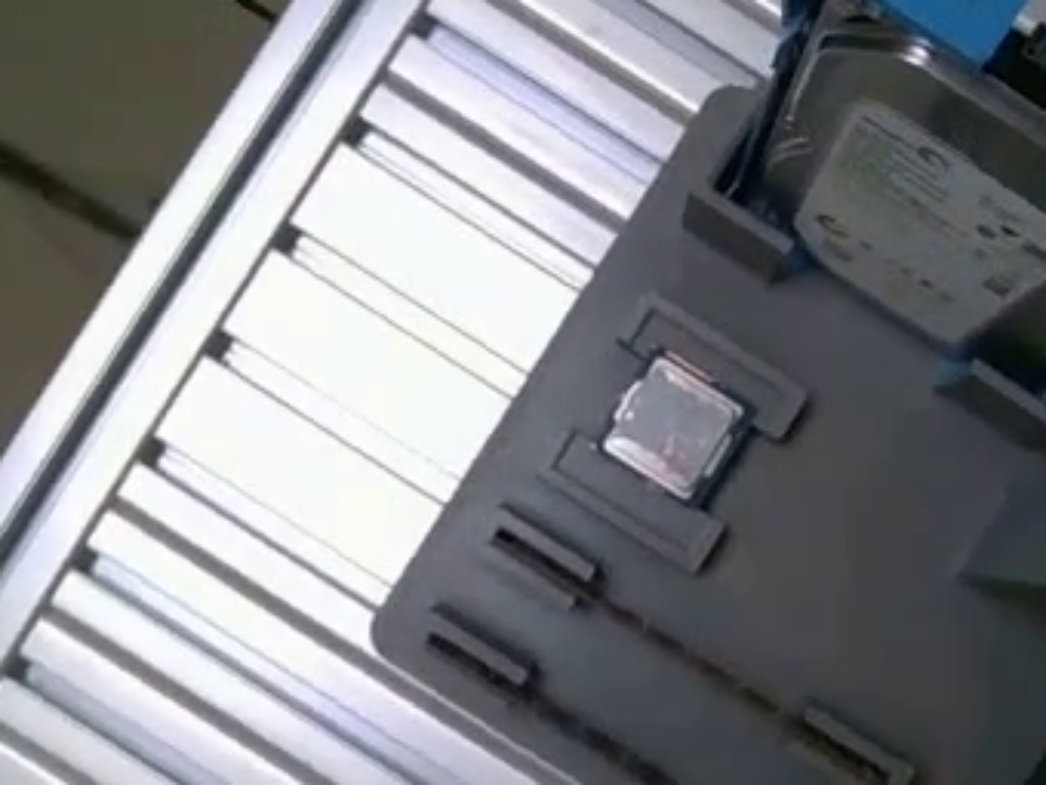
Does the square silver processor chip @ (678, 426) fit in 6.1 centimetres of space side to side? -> yes
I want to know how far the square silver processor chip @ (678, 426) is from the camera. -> 14.1 inches
